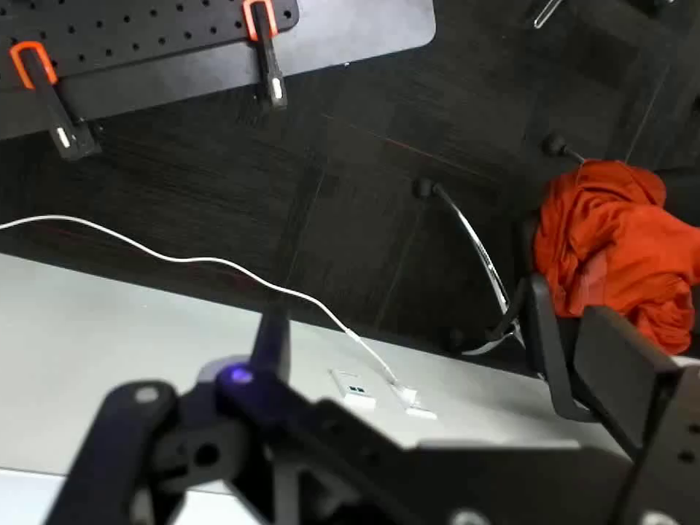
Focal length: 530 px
1. what depth is the red cloth at (625, 241) at
about 1.12 metres
2. what depth is pixel (157, 252) at
about 1.43 metres
3. what depth is the dark table at (356, 44) at
about 0.61 metres
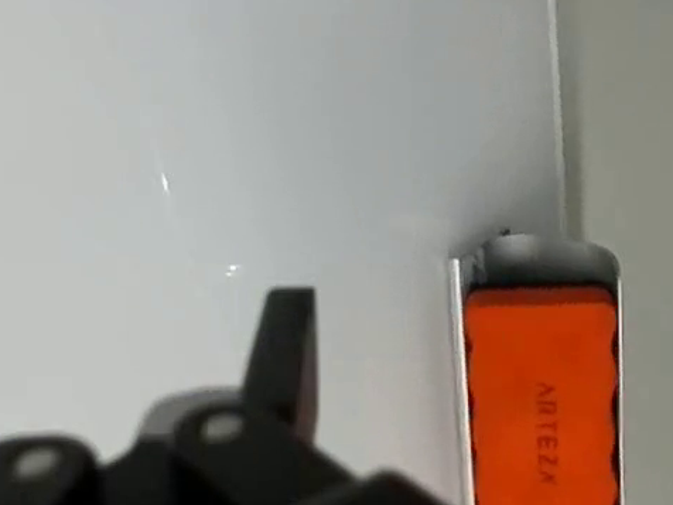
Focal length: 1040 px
4. what depth is the tray at (530, 258) at
about 0.41 metres
5. what depth is pixel (496, 146) at
about 0.44 metres
6. what depth is pixel (485, 248) at
about 0.42 metres
